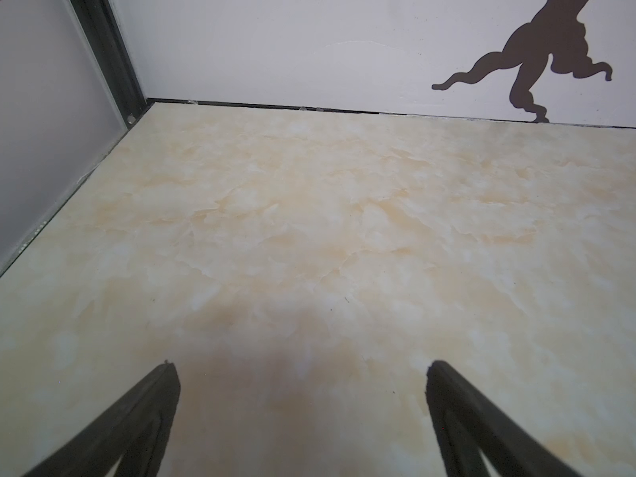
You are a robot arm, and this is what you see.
Distance (the surface at (3, 217), the surface at (256, 437)) - 314 millimetres
3D distance between the surface at (382, 100) and the surface at (464, 49) - 120 millimetres
estimated depth of the surface at (593, 24) - 365 millimetres
farther item, the surface at (582, 88) vs the surface at (3, 217) - the surface at (582, 88)
the surface at (382, 100) distance to camera - 416 millimetres
camera proximity the surface at (256, 437) vs the surface at (464, 49) - the surface at (256, 437)
measured depth of the surface at (402, 37) - 362 millimetres
